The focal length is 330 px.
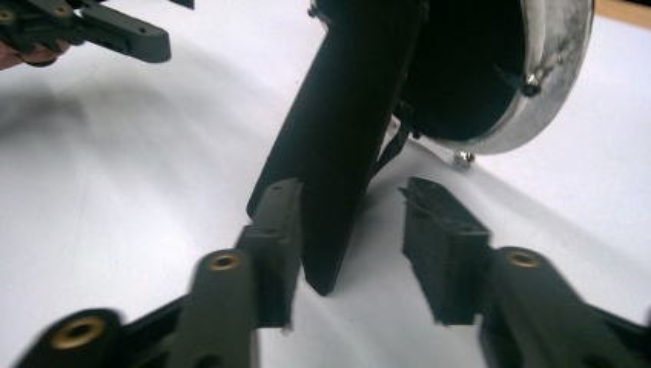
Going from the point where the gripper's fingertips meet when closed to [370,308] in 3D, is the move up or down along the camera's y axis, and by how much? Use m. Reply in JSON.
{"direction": "down", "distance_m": 0.052}

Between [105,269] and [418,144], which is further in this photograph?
[418,144]

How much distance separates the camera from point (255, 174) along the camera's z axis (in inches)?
8.48

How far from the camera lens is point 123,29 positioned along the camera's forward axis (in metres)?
0.18

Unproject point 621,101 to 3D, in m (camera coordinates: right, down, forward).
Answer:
(0.210, -0.058, 0.235)

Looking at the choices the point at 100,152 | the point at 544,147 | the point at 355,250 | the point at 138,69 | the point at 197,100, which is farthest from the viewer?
the point at 138,69

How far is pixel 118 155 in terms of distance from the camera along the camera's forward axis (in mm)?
235

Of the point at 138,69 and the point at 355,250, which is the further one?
the point at 138,69

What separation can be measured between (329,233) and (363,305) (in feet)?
0.13

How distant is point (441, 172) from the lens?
8.09 inches

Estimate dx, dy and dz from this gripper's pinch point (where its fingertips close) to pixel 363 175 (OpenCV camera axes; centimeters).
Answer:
(0.7, -1.0, 2.9)

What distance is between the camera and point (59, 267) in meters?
0.18

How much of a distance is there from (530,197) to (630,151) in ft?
0.26

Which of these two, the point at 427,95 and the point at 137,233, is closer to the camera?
the point at 427,95

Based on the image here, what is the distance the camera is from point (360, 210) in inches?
7.52

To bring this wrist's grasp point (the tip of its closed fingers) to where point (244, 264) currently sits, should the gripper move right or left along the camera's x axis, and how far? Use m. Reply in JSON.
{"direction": "left", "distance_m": 0.025}

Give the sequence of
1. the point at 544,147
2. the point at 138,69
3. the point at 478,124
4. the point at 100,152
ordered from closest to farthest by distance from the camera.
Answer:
the point at 478,124 → the point at 544,147 → the point at 100,152 → the point at 138,69

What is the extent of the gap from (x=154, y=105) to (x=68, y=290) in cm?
15.6

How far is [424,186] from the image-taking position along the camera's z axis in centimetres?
9.4

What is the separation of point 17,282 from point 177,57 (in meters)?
0.23

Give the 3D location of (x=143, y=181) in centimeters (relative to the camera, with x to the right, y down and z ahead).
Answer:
(-11.8, -0.1, 21.7)

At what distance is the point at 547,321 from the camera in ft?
0.17

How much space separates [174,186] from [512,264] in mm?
199

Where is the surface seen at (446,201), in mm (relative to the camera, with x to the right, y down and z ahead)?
(31, 5, 86)

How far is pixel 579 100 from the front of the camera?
240mm

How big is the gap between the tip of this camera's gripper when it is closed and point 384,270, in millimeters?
69

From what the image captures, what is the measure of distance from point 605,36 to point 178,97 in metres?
0.37
